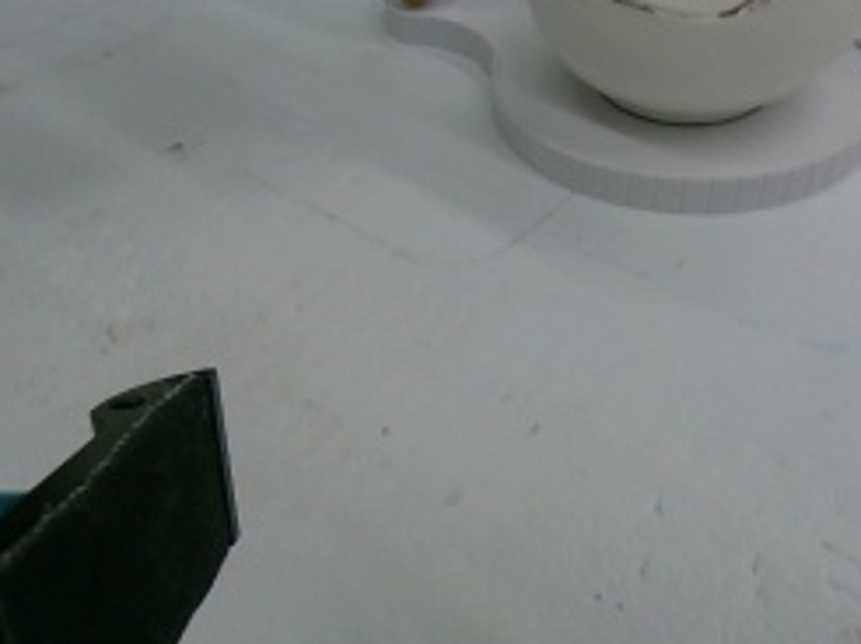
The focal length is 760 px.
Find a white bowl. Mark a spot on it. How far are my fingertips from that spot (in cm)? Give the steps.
Where the fingertips would meet: at (560, 414), depth ≈ 11.2 cm
White bowl: at (694, 29), depth ≈ 24.7 cm
Ahead = object depth − fingertip depth = 24.7 − 11.2 = 13.5 cm
Right of the fingertips ≈ 5.5 cm
Down from the fingertips ≈ -11.8 cm
Straight-line distance = √(ahead² + right² + down²) = √(13.5² + 5.5² + (-11.8)²) = 18.8 cm
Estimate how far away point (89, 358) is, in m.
0.254
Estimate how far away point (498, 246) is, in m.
0.280
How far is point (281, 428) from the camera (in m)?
0.230
